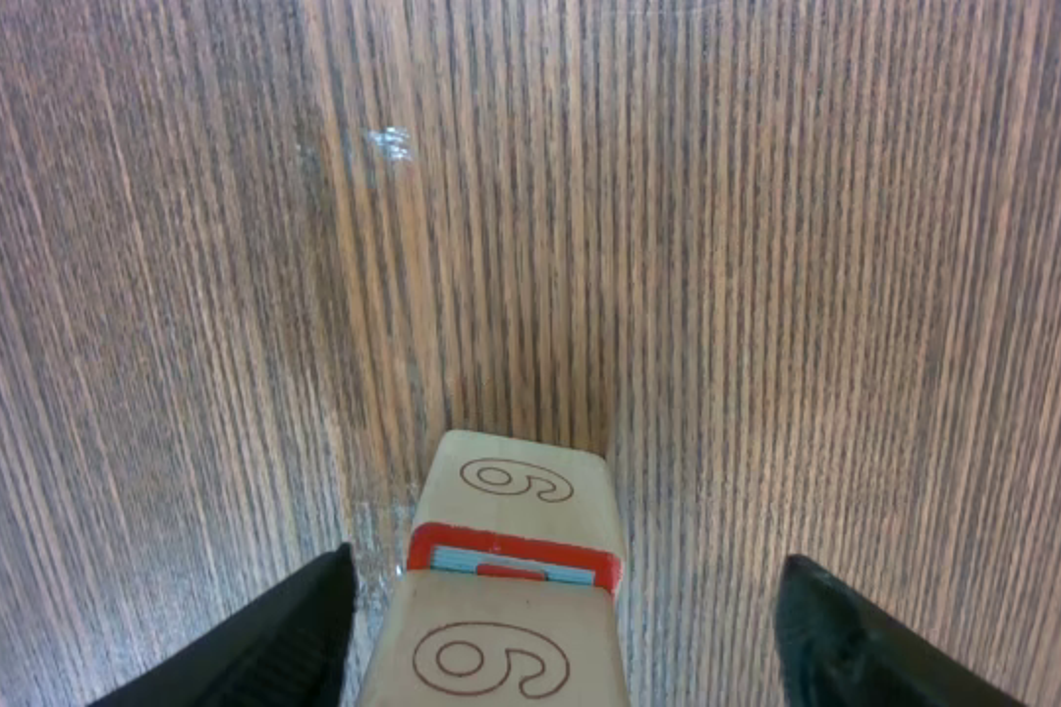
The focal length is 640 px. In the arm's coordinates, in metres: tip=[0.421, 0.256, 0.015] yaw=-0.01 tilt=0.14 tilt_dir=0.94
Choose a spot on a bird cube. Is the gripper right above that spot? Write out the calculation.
Bird cube: pixel (517, 517)
Going straight down, the gripper lands at: (555, 500)
Gap right in the image ≈ -0.007 m
Gap up in the image ≈ 0.013 m, after correcting for the viewing angle (in raw pixels, the point is below the landing spot)
Image right, in the arm's axes = (cos(yaw), sin(yaw)) = (cos(-0.01), sin(-0.01)) = (1.000, -0.010)
Image up, in the arm's axes = (-sin(yaw), cos(yaw)) = (0.010, 1.000)
Move = gap right · image right + gap up · image up = -0.007 · (1.000, -0.010) + 0.013 · (0.010, 1.000) = (-0.007, 0.013) m
New position = tip + move = (0.421, 0.256) + (-0.007, 0.013) = (0.414, 0.269) m
Distance to move = √((-0.007)² + 0.013²) = 0.015 m
Lined up (within 0.02 m)? 0.015 < 0.02, so yes
